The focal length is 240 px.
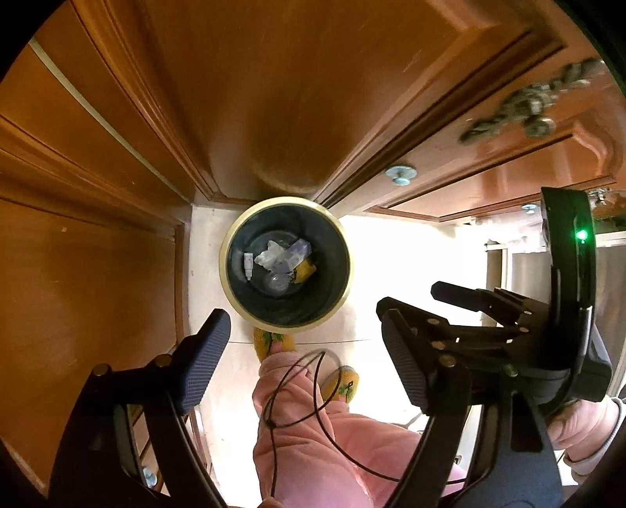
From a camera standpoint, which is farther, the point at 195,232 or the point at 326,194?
the point at 195,232

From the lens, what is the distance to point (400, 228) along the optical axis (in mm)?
725

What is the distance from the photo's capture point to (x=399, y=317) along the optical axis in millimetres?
100

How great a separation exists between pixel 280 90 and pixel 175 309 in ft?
1.64

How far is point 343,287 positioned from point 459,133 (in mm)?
348

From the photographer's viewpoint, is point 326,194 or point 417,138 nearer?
point 417,138

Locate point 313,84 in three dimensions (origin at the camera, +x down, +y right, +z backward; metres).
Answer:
(-0.121, 0.004, -0.150)

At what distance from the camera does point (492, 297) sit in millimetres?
110

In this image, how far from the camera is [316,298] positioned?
528mm

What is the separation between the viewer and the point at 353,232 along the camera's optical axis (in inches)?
27.34

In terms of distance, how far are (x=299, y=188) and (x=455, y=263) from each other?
674mm

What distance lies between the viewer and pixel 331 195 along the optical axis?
45.2 centimetres

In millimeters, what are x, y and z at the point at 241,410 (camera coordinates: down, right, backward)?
(494, -201, -603)

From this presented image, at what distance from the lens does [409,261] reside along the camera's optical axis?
732 mm

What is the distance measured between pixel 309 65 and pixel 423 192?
39.0cm

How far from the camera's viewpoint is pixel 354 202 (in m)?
0.45

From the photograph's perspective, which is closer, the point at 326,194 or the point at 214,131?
the point at 214,131

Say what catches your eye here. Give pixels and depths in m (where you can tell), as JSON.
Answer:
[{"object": "small white bottle", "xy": [248, 265], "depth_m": 0.604}, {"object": "round trash bin", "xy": [234, 291]}, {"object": "yellow scrap", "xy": [304, 270], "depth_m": 0.632}, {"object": "thin black cable", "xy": [297, 390]}]
